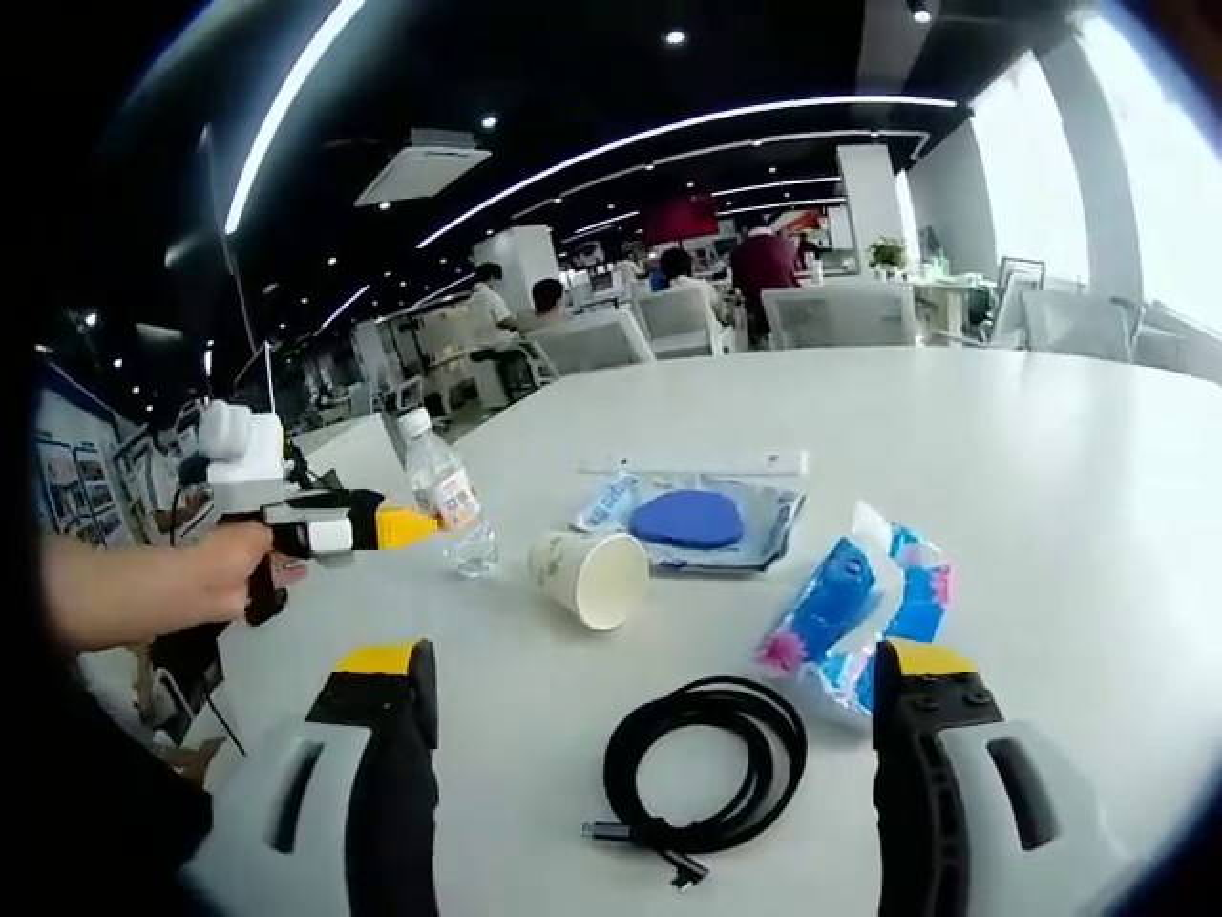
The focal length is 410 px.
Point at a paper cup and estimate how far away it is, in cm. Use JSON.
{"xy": [596, 574], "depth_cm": 28.2}
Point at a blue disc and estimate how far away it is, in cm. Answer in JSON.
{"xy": [701, 520], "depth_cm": 37.5}
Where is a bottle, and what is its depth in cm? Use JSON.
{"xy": [434, 469], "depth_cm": 34.3}
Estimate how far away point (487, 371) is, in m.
3.769
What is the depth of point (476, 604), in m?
0.355
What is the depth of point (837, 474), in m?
0.414
